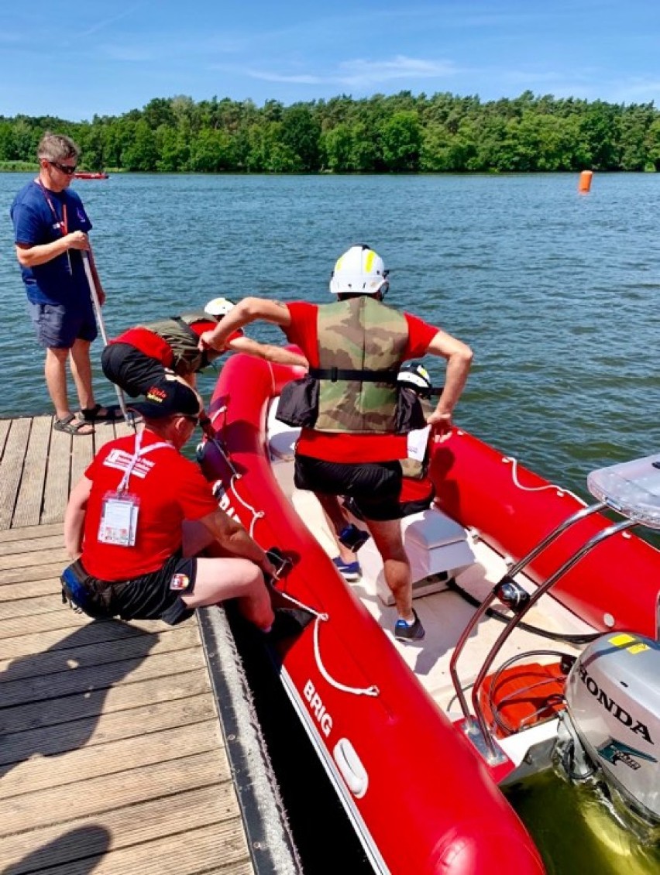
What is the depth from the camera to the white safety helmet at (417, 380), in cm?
377.9
